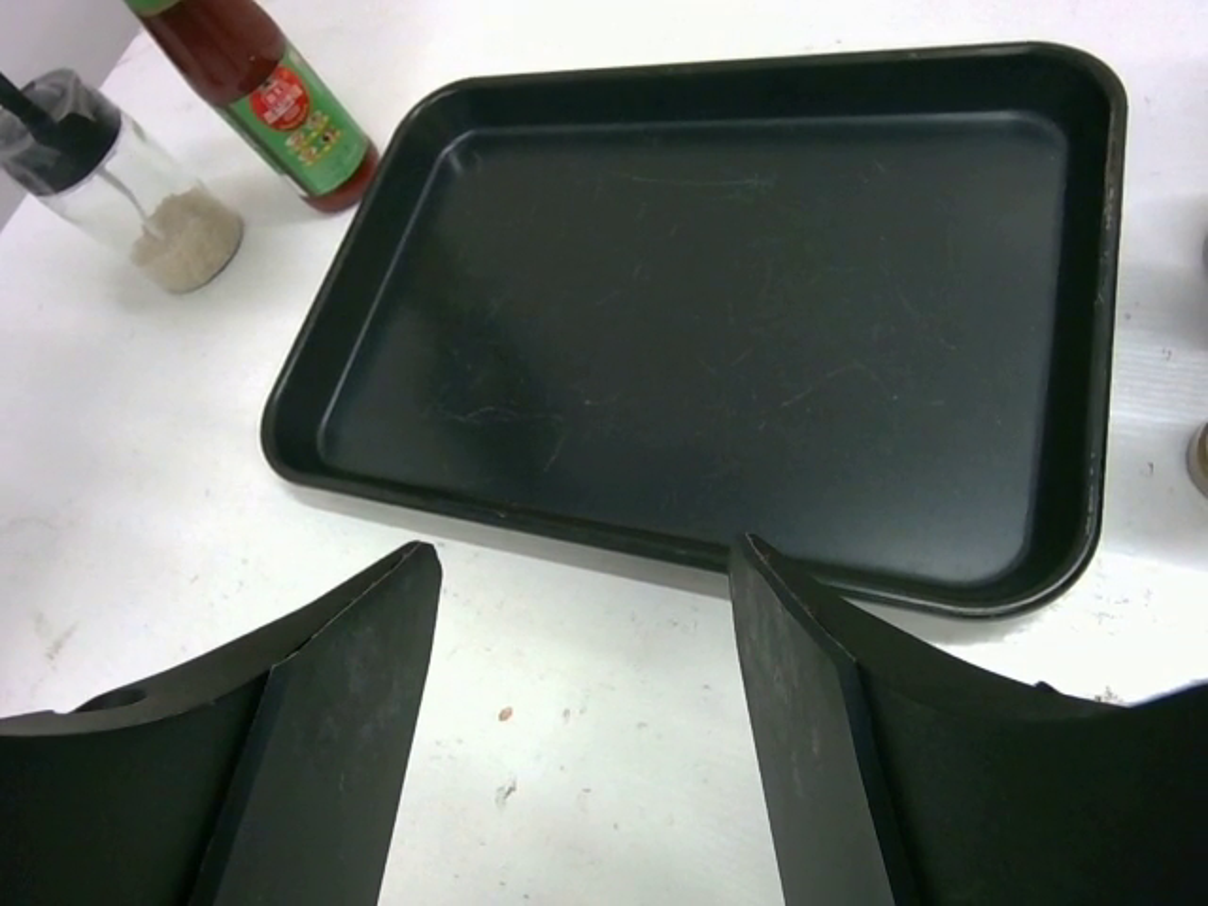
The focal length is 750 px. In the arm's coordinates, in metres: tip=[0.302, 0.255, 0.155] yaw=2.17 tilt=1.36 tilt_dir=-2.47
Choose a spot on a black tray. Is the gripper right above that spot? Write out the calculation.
Black tray: pixel (661, 310)
Where the gripper would land: (716, 678)
Error right in the image ≈ -0.010 m
Error up in the image ≈ 0.159 m
Image right, in the arm's axes = (cos(yaw), sin(yaw)) = (cos(2.17), sin(2.17)) = (-0.564, 0.826)
Image up, in the arm's axes = (-sin(yaw), cos(yaw)) = (-0.826, -0.564)
Move = error right · image right + error up · image up = -0.010 · (-0.564, 0.826) + 0.159 · (-0.826, -0.564) = (-0.126, -0.098) m
Target = tip + move = (0.302, 0.255) + (-0.126, -0.098) = (0.176, 0.157) m
Distance to move = √((-0.126)² + (-0.098)²) = 0.160 m
Lined up (within 0.02 m)? 0.160 ≥ 0.02, so no
